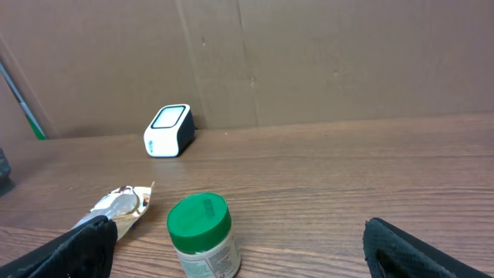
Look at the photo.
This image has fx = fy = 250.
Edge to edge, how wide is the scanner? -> 123 millimetres, roughly.
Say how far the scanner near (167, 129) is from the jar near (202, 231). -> 373 millimetres or so.
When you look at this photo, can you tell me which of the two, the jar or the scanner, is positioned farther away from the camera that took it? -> I'd go with the scanner.
